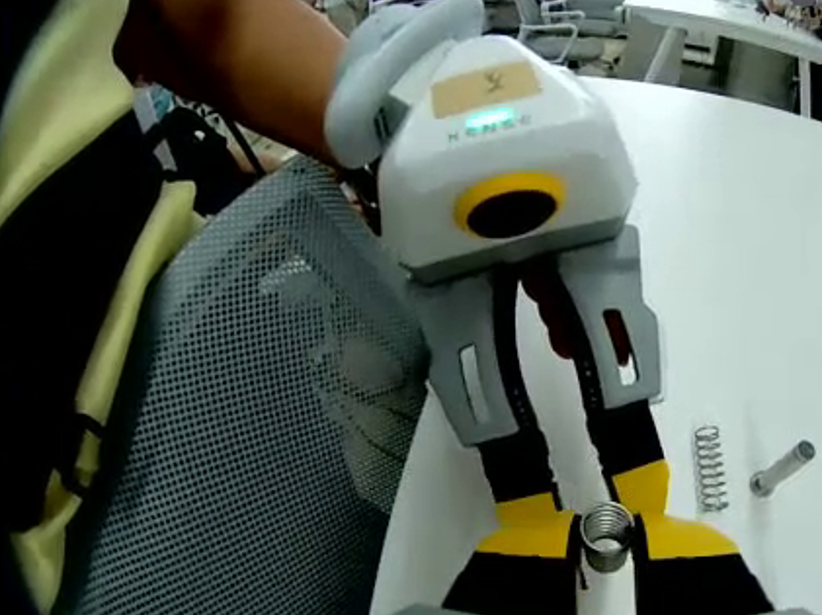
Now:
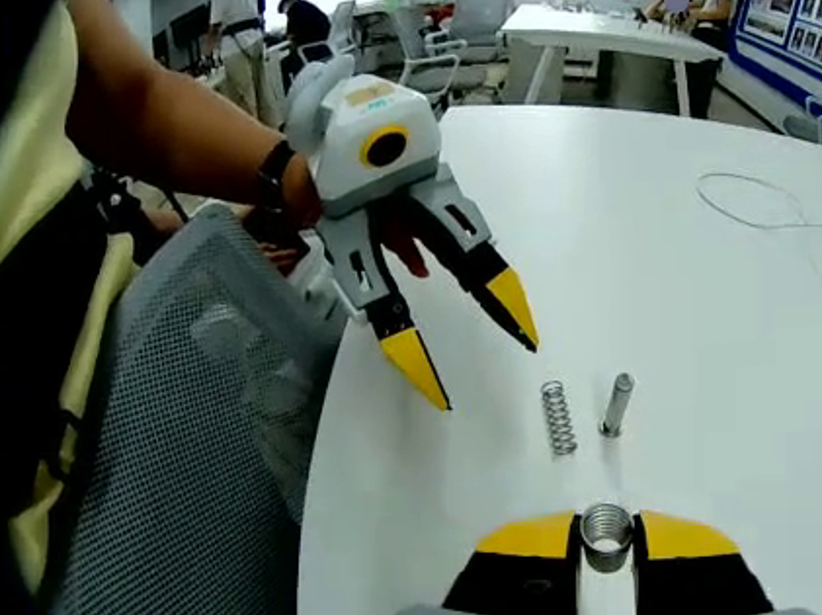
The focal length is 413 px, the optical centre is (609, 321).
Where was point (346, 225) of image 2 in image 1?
moved
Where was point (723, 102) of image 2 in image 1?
out of view
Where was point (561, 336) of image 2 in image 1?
[716, 367]
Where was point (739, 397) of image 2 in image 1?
out of view
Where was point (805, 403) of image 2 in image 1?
out of view
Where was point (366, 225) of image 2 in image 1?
moved
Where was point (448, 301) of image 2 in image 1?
hidden
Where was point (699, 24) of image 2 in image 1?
out of view
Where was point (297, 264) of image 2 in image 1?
hidden
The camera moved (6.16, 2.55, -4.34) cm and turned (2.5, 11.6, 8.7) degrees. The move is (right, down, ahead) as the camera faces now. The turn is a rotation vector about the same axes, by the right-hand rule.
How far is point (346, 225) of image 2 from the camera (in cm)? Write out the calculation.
Match in image 1: it moved, so can't triangulate
Depth ≈ 19.6 cm
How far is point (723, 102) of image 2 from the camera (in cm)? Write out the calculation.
Match in image 1: out of view, so can't triangulate
Depth ≈ 372.7 cm
